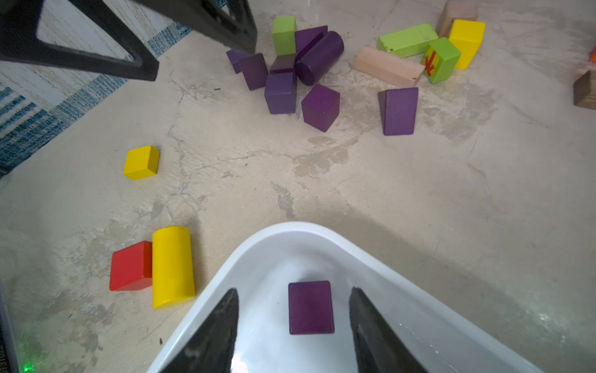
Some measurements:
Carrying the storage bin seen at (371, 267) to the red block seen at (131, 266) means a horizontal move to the left in the frame.
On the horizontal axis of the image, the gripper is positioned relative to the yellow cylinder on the right.
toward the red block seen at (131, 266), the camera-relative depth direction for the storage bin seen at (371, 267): farther
